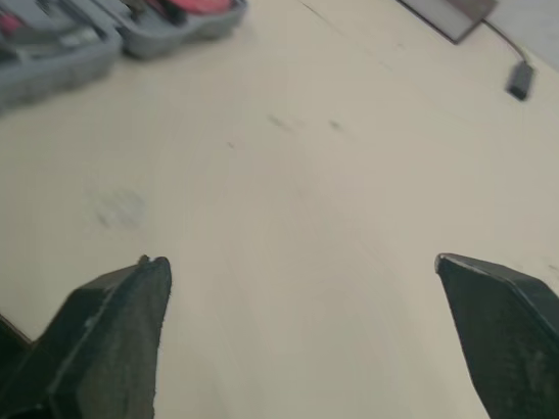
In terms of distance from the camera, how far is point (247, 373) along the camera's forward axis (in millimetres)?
164

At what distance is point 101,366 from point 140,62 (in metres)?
0.25

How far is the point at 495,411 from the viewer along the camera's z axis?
74mm

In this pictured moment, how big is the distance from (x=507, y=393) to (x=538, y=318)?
0.02m

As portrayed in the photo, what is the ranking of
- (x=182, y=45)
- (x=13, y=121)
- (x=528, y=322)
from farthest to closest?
1. (x=182, y=45)
2. (x=13, y=121)
3. (x=528, y=322)

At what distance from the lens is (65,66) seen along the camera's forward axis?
0.21 metres

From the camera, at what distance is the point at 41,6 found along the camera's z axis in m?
0.24

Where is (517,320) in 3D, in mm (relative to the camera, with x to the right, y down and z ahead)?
(40, 19, 67)

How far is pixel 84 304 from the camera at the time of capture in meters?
0.07

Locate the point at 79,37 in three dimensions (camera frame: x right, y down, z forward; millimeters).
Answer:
(-117, -100, 238)

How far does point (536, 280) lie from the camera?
6.9 centimetres

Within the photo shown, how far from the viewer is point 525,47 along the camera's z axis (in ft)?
2.25

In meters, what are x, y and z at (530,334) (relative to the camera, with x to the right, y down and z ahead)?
(0.040, 0.020, 0.064)

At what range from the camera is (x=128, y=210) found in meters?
0.20

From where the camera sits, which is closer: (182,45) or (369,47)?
(182,45)

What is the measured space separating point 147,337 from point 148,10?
0.28 m

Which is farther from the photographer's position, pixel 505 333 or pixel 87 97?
pixel 87 97

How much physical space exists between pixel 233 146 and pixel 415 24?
42.4 cm

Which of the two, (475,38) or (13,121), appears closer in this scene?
(13,121)

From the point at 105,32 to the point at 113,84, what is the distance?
32 mm

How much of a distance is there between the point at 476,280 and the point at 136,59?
0.831 feet

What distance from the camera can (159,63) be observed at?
0.27m

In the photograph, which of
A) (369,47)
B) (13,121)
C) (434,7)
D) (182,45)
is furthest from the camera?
(434,7)
